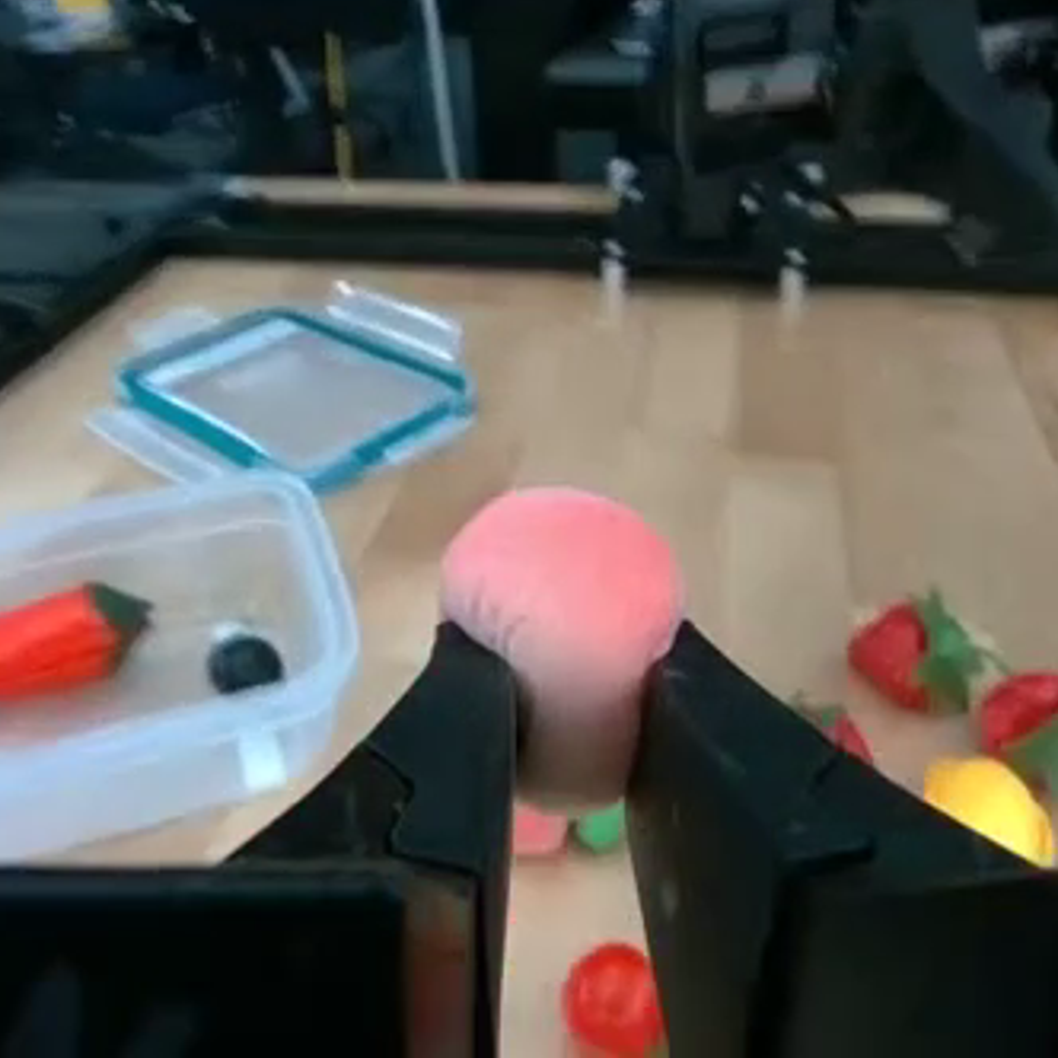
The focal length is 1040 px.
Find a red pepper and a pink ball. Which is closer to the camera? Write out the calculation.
Red pepper: pixel (52, 645), depth ≈ 34.2 cm
Pink ball: pixel (562, 584), depth ≈ 9.4 cm
Comparison: 9.4 < 34.2
Closer: pink ball
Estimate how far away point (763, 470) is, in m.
0.457
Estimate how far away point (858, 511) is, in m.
0.428
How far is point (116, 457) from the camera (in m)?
0.489
